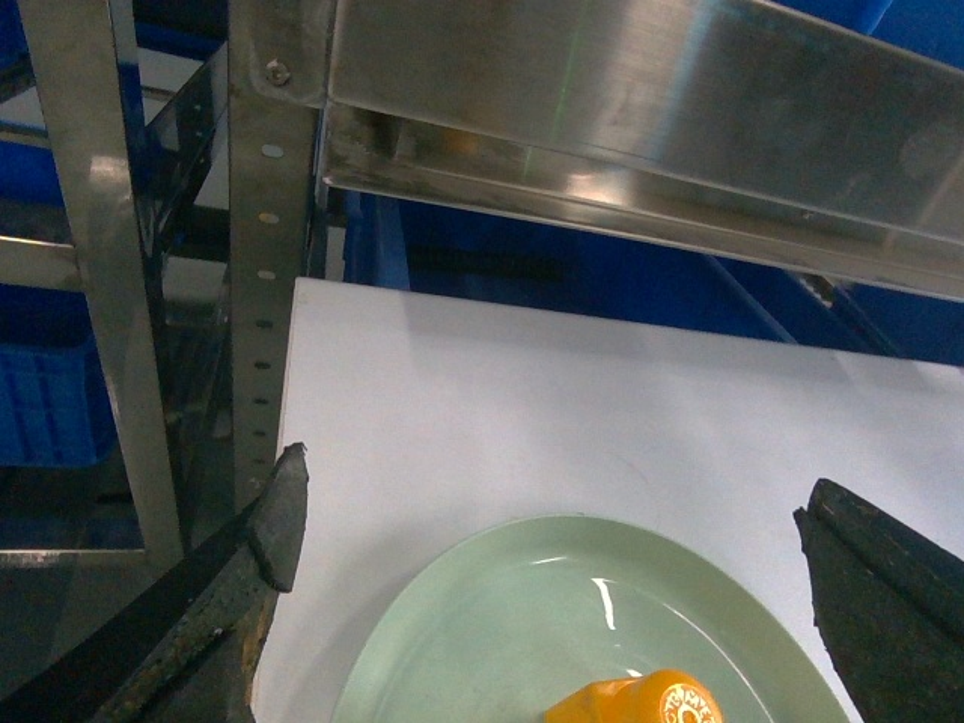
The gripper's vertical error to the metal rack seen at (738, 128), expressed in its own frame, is 31 mm up.
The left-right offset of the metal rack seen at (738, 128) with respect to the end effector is 90 mm to the right.
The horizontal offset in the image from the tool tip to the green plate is 12 mm to the right.
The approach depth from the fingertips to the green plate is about 76 mm.
